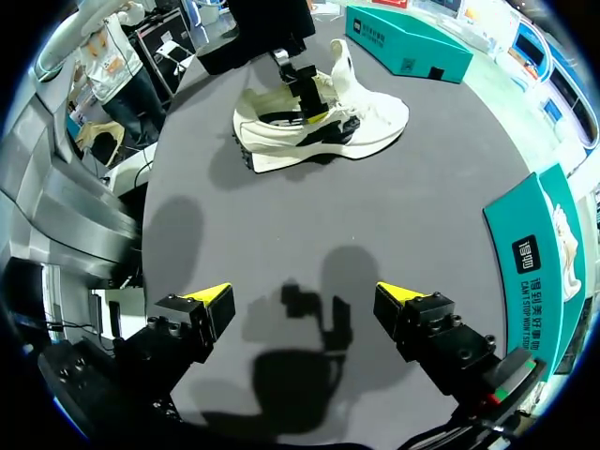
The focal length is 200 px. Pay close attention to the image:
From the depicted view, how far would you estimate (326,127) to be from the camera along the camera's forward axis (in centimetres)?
24.3

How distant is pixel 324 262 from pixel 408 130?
29.0cm

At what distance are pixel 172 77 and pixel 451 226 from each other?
88.75 inches

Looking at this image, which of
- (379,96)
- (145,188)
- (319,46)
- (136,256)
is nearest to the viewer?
(379,96)

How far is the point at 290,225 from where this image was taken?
268 mm

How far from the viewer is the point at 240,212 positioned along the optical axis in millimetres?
280

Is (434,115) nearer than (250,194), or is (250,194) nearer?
(250,194)

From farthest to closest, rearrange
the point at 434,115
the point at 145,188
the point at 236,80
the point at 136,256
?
the point at 145,188
the point at 136,256
the point at 236,80
the point at 434,115

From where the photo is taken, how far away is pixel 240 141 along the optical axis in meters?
0.247

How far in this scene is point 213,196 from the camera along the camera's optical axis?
0.293m

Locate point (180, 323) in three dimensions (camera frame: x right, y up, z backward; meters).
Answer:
(-0.050, -0.044, -0.060)

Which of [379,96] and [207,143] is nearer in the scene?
[379,96]

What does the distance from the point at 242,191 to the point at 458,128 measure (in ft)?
1.569

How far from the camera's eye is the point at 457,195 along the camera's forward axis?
0.875 feet

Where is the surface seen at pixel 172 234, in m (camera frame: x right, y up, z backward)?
(-0.216, -0.031, -0.274)

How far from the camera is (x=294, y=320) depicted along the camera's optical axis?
0.735 ft

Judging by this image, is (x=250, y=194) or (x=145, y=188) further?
(x=145, y=188)

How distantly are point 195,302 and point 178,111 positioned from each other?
0.528 meters

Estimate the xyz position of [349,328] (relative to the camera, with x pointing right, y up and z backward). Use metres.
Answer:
(0.057, -0.141, -0.216)

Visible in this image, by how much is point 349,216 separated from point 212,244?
0.199 metres

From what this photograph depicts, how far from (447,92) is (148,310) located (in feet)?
2.799

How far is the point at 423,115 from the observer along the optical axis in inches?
13.14

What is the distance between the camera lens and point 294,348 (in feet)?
0.689
